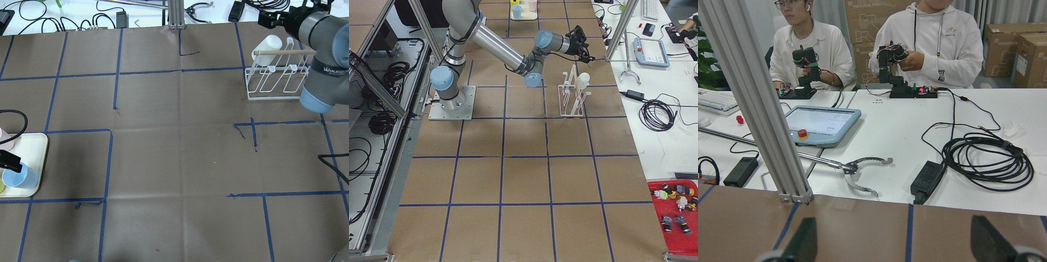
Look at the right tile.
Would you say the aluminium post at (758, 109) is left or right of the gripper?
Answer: Left
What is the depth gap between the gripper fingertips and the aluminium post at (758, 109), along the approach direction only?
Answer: Roughly 260 millimeters
